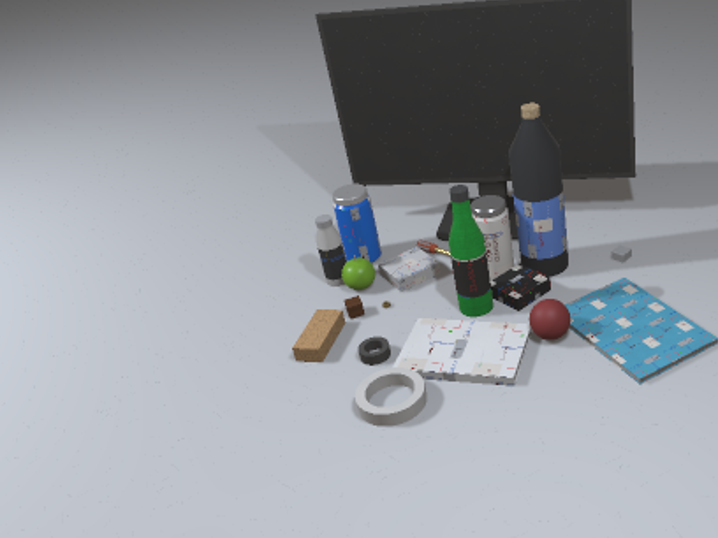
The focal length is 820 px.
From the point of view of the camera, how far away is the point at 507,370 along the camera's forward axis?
1226mm

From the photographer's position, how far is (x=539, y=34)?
1.422 metres

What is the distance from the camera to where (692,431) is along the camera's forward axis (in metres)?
1.060

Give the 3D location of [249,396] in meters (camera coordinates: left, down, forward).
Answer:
(0.171, 0.201, 1.334)

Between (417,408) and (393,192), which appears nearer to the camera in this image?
(417,408)

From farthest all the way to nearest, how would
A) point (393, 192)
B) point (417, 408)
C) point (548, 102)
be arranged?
point (393, 192) → point (548, 102) → point (417, 408)

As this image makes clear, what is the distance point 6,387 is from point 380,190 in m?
0.838

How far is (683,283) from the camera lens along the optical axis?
1.343 meters

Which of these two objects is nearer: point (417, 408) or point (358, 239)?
point (417, 408)

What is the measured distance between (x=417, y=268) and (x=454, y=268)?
16.2 centimetres

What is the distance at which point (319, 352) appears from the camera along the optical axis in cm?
135.8

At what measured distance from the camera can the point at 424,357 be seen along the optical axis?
1295mm

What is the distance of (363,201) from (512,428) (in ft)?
1.888

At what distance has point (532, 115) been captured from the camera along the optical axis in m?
1.317

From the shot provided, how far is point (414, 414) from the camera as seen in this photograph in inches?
47.46

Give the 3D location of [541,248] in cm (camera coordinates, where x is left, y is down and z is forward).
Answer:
(-32.0, -3.6, 141.6)

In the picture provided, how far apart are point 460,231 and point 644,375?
37.0 cm

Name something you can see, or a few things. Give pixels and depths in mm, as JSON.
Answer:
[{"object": "jar", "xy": [356, 222], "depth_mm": 1553}, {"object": "box", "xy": [520, 287], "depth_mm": 1386}, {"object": "book", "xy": [636, 329], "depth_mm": 1250}]
